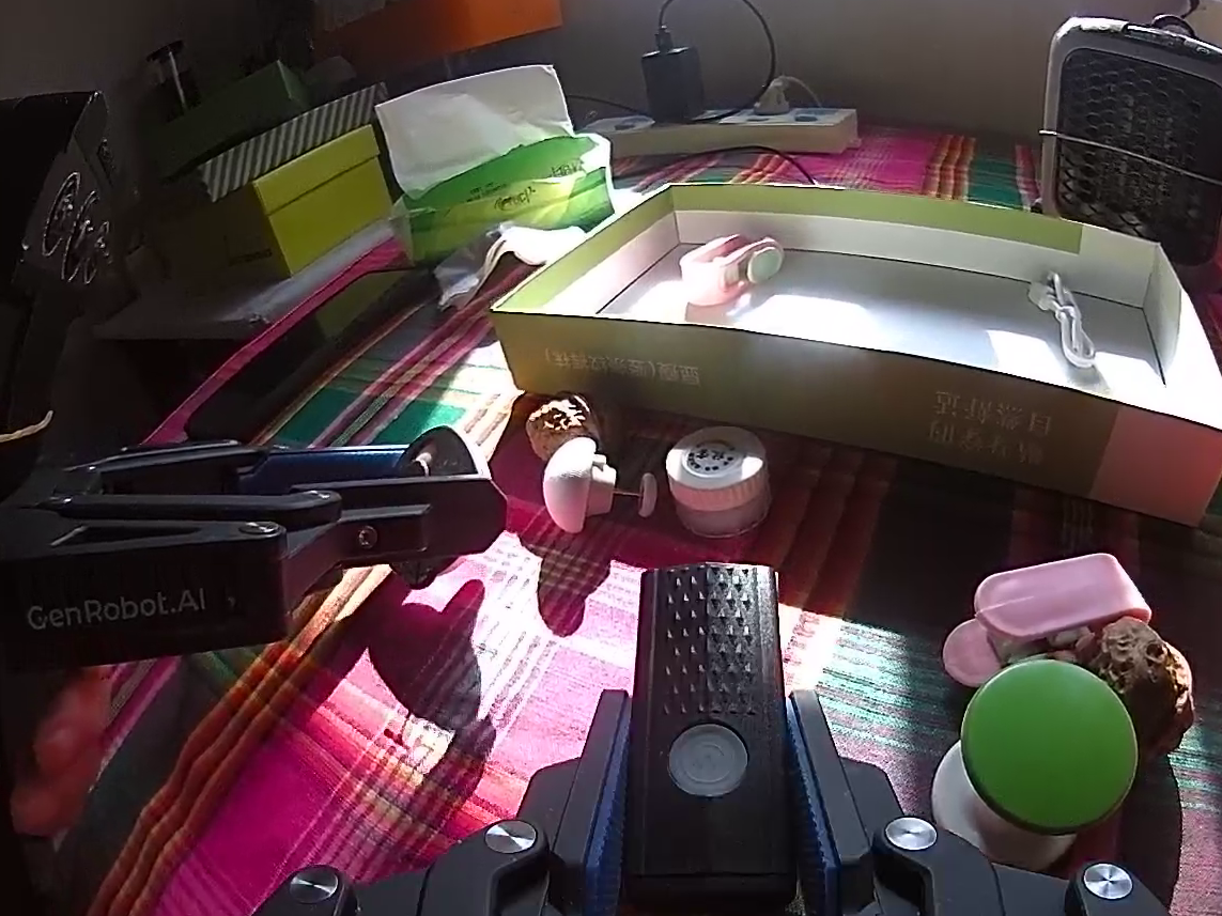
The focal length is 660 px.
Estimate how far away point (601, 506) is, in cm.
18.0
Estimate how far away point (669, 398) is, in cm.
21.1
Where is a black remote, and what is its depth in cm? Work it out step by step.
Pixel: (708, 771)
Opposite edges: (631, 737), (786, 737)
Apparent size = 786 - 631 = 155 px
Actual size ≈ 2.6 cm
Depth = focal length × actual size / apparent size = 660 × 2.6 / 155 = 11.1 cm
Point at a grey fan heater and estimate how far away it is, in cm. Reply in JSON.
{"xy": [1154, 120], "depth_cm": 20.5}
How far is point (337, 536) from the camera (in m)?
0.117
